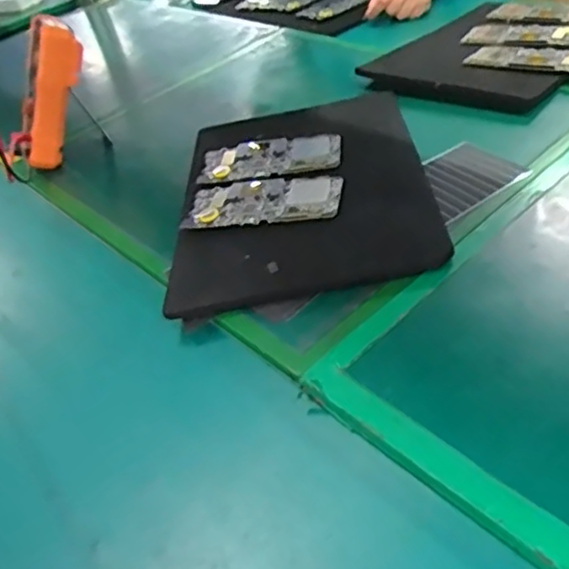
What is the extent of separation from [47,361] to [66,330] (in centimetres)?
3.4

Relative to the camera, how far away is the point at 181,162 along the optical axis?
871 mm

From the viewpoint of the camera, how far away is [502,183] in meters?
0.597

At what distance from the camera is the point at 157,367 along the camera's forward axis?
1.813 ft

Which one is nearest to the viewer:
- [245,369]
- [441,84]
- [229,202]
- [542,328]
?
[542,328]

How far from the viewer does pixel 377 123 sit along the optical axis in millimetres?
689

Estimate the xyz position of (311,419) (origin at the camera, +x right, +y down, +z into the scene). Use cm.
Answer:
(1.9, 9.7, 46.7)

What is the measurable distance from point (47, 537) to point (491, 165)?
49.8 cm

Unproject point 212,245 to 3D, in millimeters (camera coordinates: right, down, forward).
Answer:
(-66, -37, 601)

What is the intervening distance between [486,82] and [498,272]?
1.002 feet

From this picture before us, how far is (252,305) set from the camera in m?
0.537

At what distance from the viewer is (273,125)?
2.478 ft

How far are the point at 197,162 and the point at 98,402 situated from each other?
0.289 metres

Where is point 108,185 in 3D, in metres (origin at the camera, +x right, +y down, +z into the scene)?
(-0.219, -0.124, 0.813)

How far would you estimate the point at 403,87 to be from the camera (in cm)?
73.5

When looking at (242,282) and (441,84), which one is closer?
(242,282)

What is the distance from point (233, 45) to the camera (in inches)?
38.52

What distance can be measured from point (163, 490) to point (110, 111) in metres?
0.603

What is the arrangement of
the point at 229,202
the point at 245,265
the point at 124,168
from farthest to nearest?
the point at 124,168
the point at 229,202
the point at 245,265

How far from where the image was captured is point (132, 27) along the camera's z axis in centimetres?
116.3

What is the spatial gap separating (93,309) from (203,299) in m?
0.132

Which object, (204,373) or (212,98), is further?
(212,98)

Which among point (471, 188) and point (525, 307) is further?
point (471, 188)
